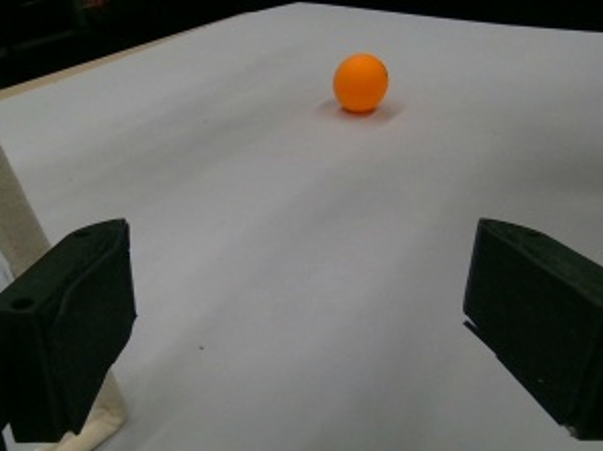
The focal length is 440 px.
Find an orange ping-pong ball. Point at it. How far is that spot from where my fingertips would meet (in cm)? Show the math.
Where the fingertips would meet: at (309, 251), depth ≈ 11.2 cm
Orange ping-pong ball: at (360, 80), depth ≈ 31.3 cm
Ahead = object depth − fingertip depth = 31.3 − 11.2 = 20.1 cm
Right of the fingertips ≈ 5.4 cm
Down from the fingertips ≈ -11.9 cm
Distance = √(ahead² + right² + down²) = √(20.1² + 5.4² + (-11.9)²) = 24.0 cm
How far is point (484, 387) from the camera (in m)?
0.157
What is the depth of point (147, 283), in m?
0.205
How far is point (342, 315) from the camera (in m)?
0.185
